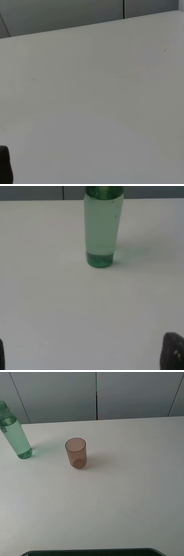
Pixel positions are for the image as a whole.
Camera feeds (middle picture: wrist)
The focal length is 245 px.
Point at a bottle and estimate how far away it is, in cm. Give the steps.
Location: (102, 228)
Endpoints: (84, 227), (118, 227)
Apparent size = 118 − 84 = 34 px
Physical size ≈ 5.6 cm
Distance = focal length × physical size / apparent size = 245 × 5.6 / 34 = 40.4 cm
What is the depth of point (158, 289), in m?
0.445
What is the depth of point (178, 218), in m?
0.578
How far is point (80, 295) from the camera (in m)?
0.445
